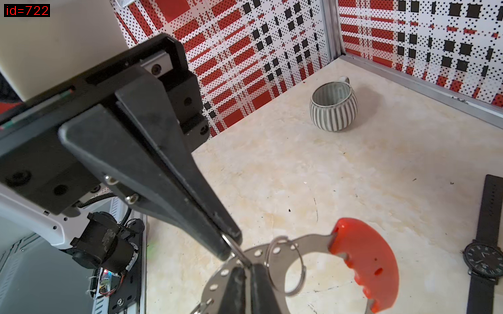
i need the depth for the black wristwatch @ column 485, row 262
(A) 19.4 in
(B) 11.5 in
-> B
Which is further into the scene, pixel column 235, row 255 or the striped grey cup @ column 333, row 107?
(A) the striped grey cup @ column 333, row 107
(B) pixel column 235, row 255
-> A
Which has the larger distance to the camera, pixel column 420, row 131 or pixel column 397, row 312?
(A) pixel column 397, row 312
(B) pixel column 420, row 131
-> B
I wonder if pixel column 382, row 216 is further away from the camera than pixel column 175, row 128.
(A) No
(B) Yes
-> B
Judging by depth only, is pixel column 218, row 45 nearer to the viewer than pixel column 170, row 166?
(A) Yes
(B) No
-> B
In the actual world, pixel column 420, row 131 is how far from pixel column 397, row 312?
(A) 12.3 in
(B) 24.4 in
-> A
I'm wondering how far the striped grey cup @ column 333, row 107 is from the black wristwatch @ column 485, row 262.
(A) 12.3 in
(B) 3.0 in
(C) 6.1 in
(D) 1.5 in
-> A
